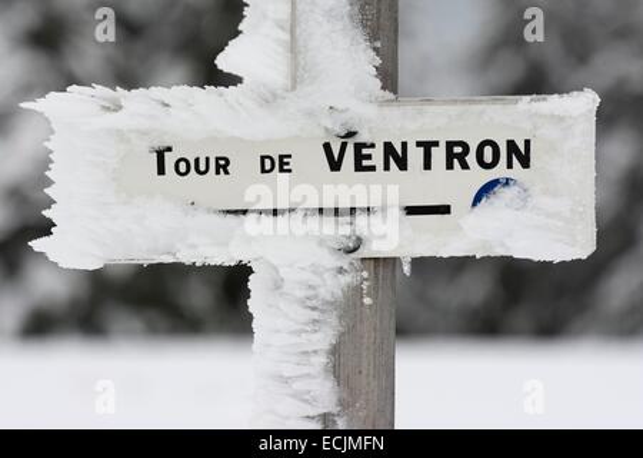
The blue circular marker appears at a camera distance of 121 cm.
